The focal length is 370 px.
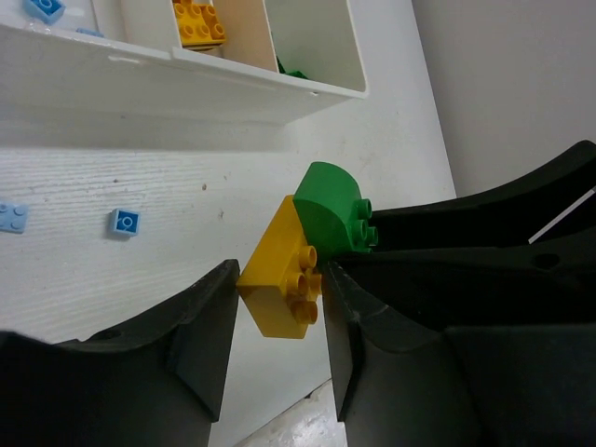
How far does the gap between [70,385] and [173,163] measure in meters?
0.261

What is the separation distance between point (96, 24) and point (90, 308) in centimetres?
19.6

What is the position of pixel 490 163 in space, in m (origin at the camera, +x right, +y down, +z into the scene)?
(0.372, -0.128, 0.707)

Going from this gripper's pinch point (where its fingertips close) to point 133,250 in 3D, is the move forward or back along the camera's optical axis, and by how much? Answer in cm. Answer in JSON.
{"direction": "forward", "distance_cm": 10.1}

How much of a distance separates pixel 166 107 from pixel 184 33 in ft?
0.208

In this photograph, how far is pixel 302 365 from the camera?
346mm

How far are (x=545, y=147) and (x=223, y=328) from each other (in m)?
0.725

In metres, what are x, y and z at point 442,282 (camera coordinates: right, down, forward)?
(0.056, 0.021, 0.142)

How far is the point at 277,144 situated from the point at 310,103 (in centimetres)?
6.8

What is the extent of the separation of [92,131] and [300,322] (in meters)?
0.198

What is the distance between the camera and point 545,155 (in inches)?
25.39

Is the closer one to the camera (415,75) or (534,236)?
(534,236)

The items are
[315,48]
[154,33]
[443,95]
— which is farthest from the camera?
[443,95]

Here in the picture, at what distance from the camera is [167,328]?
78 mm

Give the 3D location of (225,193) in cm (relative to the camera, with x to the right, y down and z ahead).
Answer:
(-6.4, -3.1, 31.5)

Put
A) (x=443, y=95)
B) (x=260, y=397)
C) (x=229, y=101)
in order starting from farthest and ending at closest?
(x=443, y=95) → (x=260, y=397) → (x=229, y=101)

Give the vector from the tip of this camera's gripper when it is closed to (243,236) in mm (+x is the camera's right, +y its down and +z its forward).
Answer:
(-44, -10, 171)

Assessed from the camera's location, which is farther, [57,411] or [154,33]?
[154,33]

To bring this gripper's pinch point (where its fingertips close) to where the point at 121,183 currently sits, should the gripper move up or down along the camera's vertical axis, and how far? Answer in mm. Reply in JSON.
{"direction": "up", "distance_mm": 47}

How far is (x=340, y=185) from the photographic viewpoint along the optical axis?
15.8cm

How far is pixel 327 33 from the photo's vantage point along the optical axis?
346 millimetres

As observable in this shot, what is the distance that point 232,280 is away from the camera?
12.9 centimetres

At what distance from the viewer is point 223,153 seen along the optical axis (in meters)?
0.319

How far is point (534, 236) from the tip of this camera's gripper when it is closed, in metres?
0.119

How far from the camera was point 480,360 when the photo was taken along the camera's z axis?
0.106 ft

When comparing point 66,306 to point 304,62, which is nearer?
point 66,306

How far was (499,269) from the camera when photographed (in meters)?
0.130
